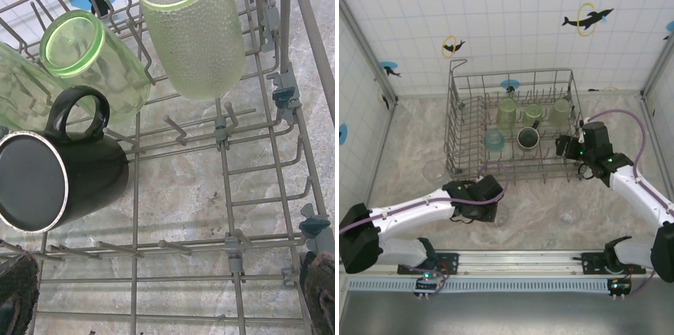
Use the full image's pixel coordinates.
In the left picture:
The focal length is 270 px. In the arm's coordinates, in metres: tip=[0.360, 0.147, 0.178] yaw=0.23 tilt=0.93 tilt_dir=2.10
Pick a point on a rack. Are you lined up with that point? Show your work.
Rack: pixel (230, 243)
Where the gripper would land, going straight down: (231, 279)
Gap right in the image ≈ 0.003 m
Gap up in the image ≈ 0.026 m
Image right, in the arm's axes = (cos(yaw), sin(yaw)) = (cos(0.23), sin(0.23)) = (0.974, 0.228)
Image up, in the arm's axes = (-sin(yaw), cos(yaw)) = (-0.228, 0.974)
Move = gap right · image right + gap up · image up = 0.003 · (0.974, 0.228) + 0.026 · (-0.228, 0.974) = (-0.003, 0.026) m
New position = tip + move = (0.360, 0.147) + (-0.003, 0.026) = (0.357, 0.173) m
Distance to move = √((-0.003)² + 0.026²) = 0.026 m
Lined up (within 0.02 m)? 0.026 ≥ 0.02, so no
